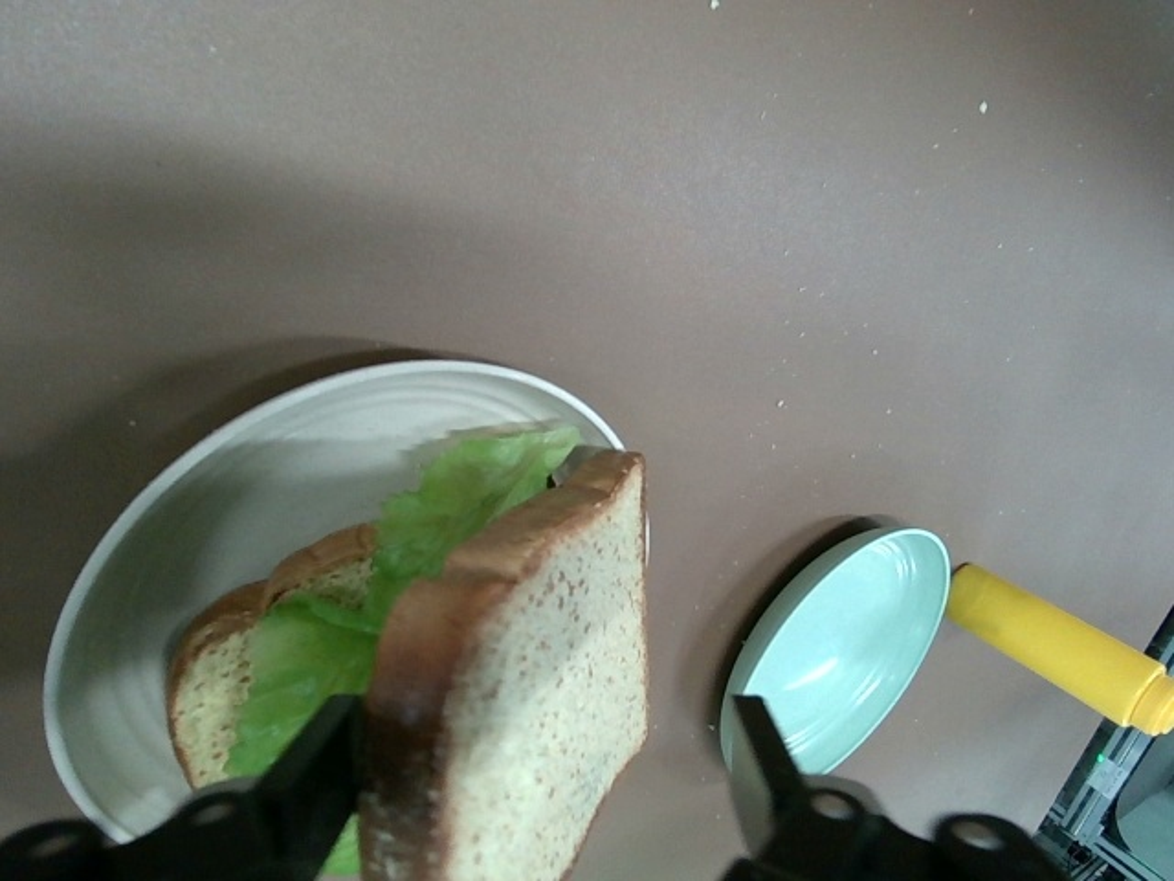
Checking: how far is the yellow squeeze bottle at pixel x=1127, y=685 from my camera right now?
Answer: 18.1 inches
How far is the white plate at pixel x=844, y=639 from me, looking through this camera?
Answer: 18.8 inches
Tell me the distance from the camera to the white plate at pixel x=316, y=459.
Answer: 8.7 inches
